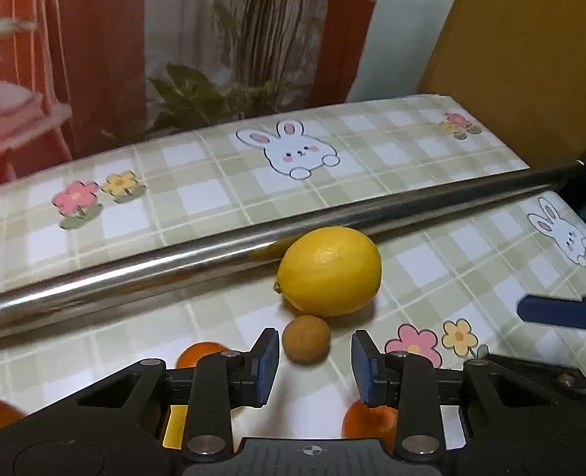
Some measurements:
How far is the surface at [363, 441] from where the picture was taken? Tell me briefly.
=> About 6.1 cm.
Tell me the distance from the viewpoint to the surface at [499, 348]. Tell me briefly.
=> 23.3 cm or so.
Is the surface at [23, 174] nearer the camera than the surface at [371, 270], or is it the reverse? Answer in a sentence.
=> The nearer one is the surface at [371, 270].
